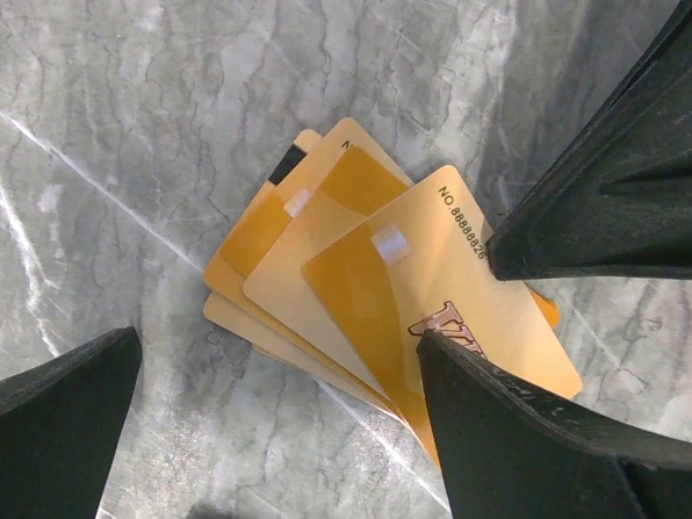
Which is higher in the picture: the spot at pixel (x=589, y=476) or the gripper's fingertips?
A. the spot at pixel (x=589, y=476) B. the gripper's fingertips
B. the gripper's fingertips
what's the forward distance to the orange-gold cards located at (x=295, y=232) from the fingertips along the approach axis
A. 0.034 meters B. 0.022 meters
B. 0.022 meters
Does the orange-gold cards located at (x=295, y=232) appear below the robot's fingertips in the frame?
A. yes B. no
B. no
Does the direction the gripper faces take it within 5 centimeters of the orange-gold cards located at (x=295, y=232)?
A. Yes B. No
A. Yes
